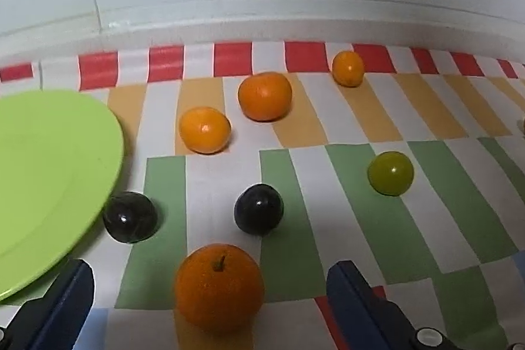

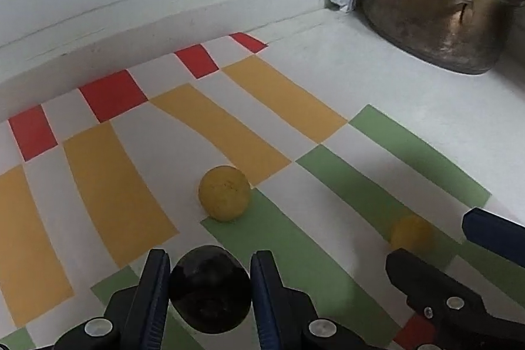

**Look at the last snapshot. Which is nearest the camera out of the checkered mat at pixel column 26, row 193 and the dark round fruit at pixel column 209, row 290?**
the dark round fruit

